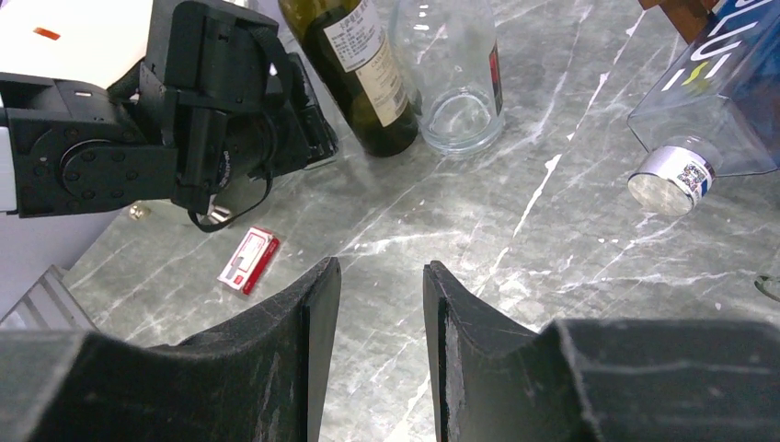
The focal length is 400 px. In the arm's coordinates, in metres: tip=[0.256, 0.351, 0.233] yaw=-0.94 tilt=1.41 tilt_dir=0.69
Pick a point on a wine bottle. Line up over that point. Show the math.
Wine bottle: at (337, 28)
Going straight down, the gripper lands at: (472, 370)
Gap right in the image ≈ -0.060 m
Gap up in the image ≈ 0.231 m
Image right, in the arm's axes = (cos(yaw), sin(yaw)) = (cos(-0.94), sin(-0.94)) = (0.590, -0.808)
Image up, in the arm's axes = (-sin(yaw), cos(yaw)) = (0.808, 0.590)
Move = gap right × image right + gap up × image up = -0.060 × (0.590, -0.808) + 0.231 × (0.808, 0.590) = (0.151, 0.185) m
New position = tip + move = (0.256, 0.351) + (0.151, 0.185) = (0.407, 0.536) m
Distance to move = √(0.151² + 0.185²) = 0.239 m
Lined up before the move (within 0.02 m)? 0.239 ≥ 0.02, so no
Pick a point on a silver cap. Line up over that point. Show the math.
Silver cap: at (670, 183)
Going straight down, the gripper lands at: (472, 370)
Gap right in the image ≈ 0.128 m
Gap up in the image ≈ 0.059 m
Image right, in the arm's axes = (cos(yaw), sin(yaw)) = (cos(-0.94), sin(-0.94)) = (0.590, -0.808)
Image up, in the arm's axes = (-sin(yaw), cos(yaw)) = (0.808, 0.590)
Move = gap right × image right + gap up × image up = 0.128 × (0.590, -0.808) + 0.059 × (0.808, 0.590) = (0.123, -0.069) m
New position = tip + move = (0.256, 0.351) + (0.123, -0.069) = (0.379, 0.282) m
Distance to move = √(0.123² + (-0.069)²) = 0.141 m
Lined up before the move (within 0.02 m)? 0.141 ≥ 0.02, so no
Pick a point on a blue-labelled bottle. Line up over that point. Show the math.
Blue-labelled bottle: at (705, 117)
Going straight down, the gripper lands at: (472, 370)
Gap right in the image ≈ 0.150 m
Gap up in the image ≈ 0.086 m
Image right, in the arm's axes = (cos(yaw), sin(yaw)) = (cos(-0.94), sin(-0.94)) = (0.590, -0.808)
Image up, in the arm's axes = (-sin(yaw), cos(yaw)) = (0.808, 0.590)
Move = gap right × image right + gap up × image up = 0.150 × (0.590, -0.808) + 0.086 × (0.808, 0.590) = (0.158, -0.070) m
New position = tip + move = (0.256, 0.351) + (0.158, -0.070) = (0.414, 0.281) m
Distance to move = √(0.158² + (-0.070)²) = 0.173 m
Lined up before the move (within 0.02 m)? 0.173 ≥ 0.02, so no
